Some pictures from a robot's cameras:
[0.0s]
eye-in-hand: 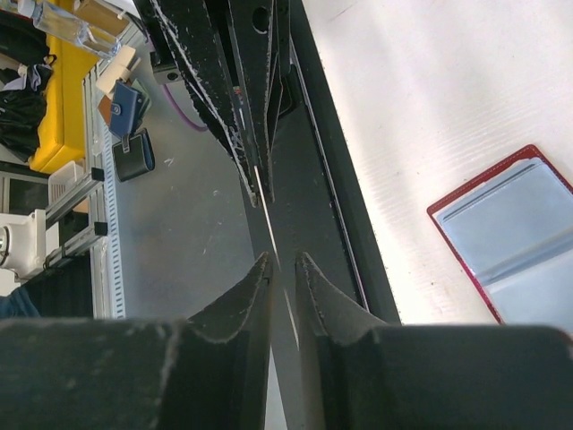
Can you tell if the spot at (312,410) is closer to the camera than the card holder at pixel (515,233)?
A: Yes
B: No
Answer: A
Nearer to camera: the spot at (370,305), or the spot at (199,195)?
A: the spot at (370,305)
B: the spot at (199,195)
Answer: A
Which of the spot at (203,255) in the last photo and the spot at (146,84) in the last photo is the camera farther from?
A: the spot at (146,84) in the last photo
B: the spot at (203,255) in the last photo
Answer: A
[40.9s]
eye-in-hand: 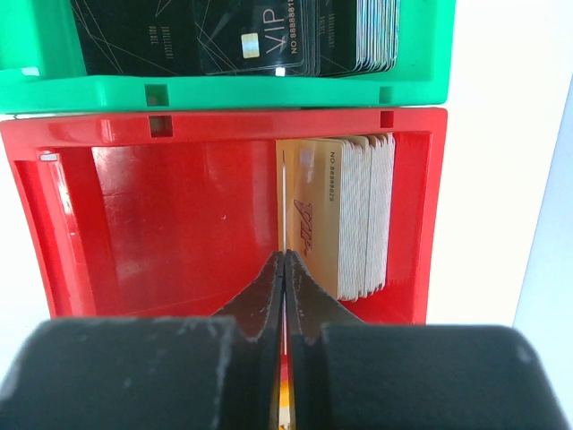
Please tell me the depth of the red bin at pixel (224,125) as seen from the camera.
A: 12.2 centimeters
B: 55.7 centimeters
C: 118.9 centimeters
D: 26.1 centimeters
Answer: A
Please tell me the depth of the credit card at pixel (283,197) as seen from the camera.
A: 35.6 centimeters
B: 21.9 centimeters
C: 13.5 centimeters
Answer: B
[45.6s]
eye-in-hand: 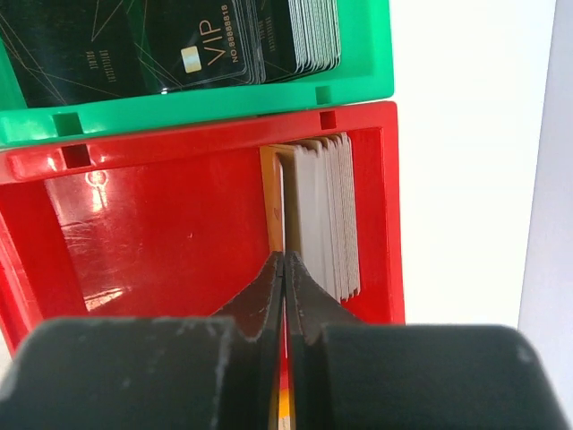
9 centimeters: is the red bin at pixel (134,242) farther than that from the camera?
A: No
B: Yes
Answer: B
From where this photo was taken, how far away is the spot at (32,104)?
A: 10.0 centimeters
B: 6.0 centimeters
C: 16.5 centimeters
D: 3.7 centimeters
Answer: C
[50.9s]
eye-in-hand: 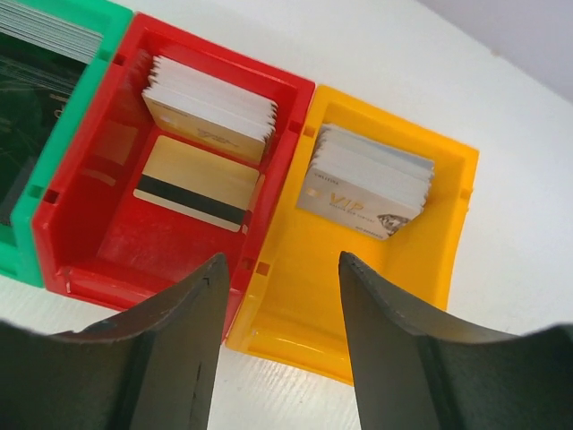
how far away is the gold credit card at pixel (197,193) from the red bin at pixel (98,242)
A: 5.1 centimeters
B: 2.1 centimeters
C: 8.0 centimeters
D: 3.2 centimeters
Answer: C
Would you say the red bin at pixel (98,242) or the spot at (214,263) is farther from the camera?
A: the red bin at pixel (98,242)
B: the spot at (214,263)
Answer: A
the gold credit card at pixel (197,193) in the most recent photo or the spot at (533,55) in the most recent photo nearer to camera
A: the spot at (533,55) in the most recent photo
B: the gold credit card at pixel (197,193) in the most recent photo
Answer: B
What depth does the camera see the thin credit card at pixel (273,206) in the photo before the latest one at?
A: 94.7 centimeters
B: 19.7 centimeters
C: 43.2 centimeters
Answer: B
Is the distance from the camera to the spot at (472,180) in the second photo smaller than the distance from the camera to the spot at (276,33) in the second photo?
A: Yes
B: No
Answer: B
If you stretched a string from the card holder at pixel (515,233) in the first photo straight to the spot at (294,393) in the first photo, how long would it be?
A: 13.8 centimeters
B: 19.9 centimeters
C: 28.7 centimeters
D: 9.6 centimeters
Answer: C
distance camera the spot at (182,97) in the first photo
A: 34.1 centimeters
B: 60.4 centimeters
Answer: B
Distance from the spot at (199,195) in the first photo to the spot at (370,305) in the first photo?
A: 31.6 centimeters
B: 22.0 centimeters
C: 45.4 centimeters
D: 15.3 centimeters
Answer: A
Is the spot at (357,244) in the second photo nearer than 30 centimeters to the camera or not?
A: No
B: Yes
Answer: B
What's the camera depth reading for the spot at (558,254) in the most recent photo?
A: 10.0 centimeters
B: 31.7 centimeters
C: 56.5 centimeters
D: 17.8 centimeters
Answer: B
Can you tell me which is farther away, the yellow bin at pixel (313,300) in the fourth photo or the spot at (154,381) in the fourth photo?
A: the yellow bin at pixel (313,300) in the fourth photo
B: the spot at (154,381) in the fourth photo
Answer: A
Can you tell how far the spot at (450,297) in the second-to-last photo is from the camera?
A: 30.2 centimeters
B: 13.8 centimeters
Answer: A
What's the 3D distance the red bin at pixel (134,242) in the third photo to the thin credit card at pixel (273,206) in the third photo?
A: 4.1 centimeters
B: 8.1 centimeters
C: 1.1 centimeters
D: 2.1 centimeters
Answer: B
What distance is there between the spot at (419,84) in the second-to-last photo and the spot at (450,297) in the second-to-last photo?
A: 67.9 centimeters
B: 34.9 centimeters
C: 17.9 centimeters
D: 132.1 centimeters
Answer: C
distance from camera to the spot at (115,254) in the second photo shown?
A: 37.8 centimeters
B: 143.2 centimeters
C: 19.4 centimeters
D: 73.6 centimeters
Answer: C
